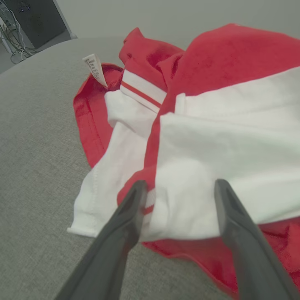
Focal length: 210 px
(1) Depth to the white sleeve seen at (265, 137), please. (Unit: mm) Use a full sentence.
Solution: The z-distance from the camera to the white sleeve seen at (265, 137) is 92 millimeters.
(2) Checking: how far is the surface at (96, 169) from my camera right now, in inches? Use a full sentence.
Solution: From the viewpoint of this photo, the surface at (96, 169) is 6.1 inches away.
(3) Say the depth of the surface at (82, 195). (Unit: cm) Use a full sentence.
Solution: The surface at (82, 195) appears at a camera distance of 15.1 centimeters.
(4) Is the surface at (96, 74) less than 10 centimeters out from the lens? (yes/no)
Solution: No.
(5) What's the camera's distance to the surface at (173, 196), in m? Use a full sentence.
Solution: Along the camera's viewing axis, the surface at (173, 196) is 0.099 meters out.
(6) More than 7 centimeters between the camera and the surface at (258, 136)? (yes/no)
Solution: Yes.
